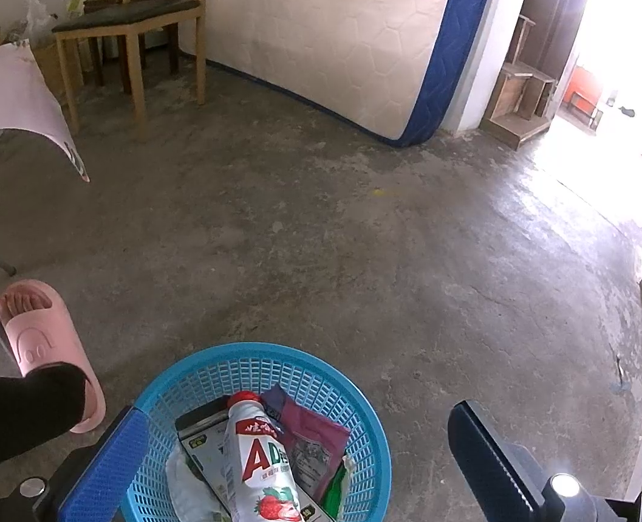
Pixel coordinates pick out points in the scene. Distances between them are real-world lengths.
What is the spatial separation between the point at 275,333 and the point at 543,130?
6.176 ft

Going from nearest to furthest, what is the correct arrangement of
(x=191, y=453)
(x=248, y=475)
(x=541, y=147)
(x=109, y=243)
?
(x=248, y=475) < (x=191, y=453) < (x=109, y=243) < (x=541, y=147)

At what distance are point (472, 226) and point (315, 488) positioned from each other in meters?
0.791

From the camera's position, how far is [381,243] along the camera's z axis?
83.7cm

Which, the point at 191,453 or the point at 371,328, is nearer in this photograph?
the point at 191,453

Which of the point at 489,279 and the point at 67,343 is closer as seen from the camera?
the point at 67,343

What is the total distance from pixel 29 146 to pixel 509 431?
165.3cm

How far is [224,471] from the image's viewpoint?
0.318m

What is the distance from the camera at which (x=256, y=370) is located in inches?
15.36

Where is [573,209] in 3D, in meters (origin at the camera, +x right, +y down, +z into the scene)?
(0.934, -0.219, 1.153)

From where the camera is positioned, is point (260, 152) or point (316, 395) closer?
point (316, 395)

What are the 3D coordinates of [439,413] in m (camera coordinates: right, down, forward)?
(0.204, 0.251, 0.572)

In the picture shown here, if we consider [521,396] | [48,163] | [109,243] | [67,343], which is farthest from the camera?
[48,163]

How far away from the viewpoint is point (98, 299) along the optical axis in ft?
2.078

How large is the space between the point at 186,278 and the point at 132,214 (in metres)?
0.261

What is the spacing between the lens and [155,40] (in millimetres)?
1662

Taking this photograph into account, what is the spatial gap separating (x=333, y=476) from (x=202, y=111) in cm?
122.5

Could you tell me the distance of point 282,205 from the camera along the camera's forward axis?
88.6cm

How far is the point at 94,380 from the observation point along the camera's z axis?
48.6 centimetres

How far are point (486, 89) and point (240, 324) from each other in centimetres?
131.1

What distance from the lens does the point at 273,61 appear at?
1.309 meters

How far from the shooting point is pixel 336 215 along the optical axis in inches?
34.81

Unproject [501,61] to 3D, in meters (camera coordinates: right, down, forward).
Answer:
(0.729, -0.816, 1.223)
